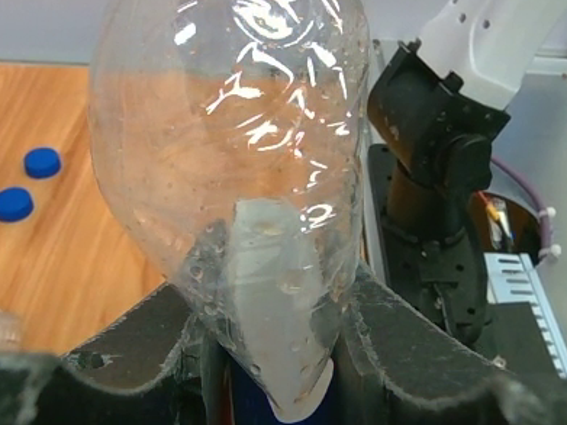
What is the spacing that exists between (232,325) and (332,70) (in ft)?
0.122

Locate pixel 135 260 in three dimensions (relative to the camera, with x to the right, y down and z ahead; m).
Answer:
(-0.111, 0.035, 0.476)

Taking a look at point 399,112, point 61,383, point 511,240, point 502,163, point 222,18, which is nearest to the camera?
point 61,383

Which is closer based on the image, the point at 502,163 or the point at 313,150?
the point at 313,150

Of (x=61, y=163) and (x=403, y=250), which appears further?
(x=61, y=163)

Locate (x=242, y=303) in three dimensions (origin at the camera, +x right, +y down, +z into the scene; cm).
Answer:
(-0.5, 1.2, 8.2)

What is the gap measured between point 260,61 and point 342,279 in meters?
0.032

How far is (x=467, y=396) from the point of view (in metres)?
0.036

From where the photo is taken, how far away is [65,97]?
0.622m

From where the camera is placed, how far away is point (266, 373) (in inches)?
2.87

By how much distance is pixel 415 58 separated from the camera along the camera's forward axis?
1.372 ft

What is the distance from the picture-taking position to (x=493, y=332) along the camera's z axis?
0.443 m

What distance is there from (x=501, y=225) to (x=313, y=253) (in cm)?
47.8

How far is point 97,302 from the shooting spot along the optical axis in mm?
445

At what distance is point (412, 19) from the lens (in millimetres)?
720

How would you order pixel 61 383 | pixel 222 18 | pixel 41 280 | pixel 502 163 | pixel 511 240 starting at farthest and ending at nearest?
pixel 502 163 > pixel 511 240 > pixel 41 280 > pixel 222 18 > pixel 61 383

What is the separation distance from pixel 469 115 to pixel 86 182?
320mm

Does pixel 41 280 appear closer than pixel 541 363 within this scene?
No

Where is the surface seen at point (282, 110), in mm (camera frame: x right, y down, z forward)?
(0, -14, 84)

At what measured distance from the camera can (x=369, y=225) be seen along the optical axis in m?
0.517

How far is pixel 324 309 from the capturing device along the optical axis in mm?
85

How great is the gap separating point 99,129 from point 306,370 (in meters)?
0.046
